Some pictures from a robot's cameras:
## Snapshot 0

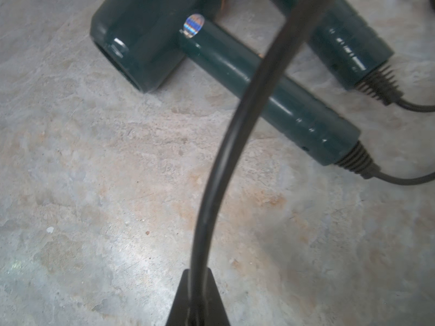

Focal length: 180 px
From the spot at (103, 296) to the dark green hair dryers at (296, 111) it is 235mm.
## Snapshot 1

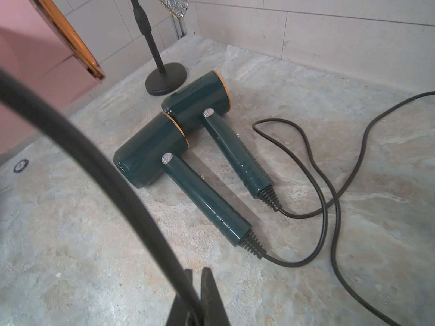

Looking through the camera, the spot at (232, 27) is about 520mm away.
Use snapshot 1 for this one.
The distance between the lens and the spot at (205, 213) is 247mm.
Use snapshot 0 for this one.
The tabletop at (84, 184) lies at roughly 191mm from the camera.
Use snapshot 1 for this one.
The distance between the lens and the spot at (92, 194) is 333mm.
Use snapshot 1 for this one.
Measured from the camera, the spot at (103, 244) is 271mm away.
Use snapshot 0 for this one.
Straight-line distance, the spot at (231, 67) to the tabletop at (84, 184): 193mm.
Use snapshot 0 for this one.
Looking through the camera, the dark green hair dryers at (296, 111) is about 153mm away.
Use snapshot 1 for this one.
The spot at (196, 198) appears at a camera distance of 251mm.
